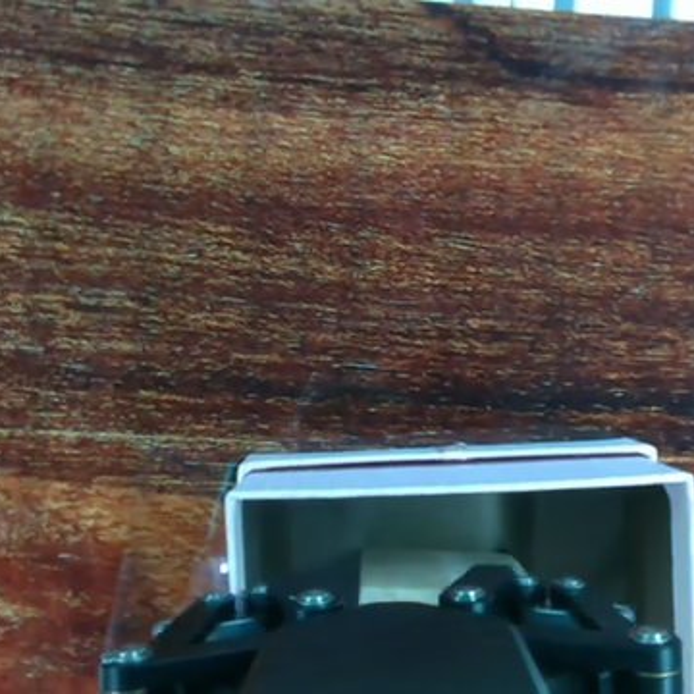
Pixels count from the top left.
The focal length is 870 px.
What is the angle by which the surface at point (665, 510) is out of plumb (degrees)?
1 degree
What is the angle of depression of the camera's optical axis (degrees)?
89 degrees
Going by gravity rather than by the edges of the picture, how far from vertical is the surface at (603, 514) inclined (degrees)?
87 degrees
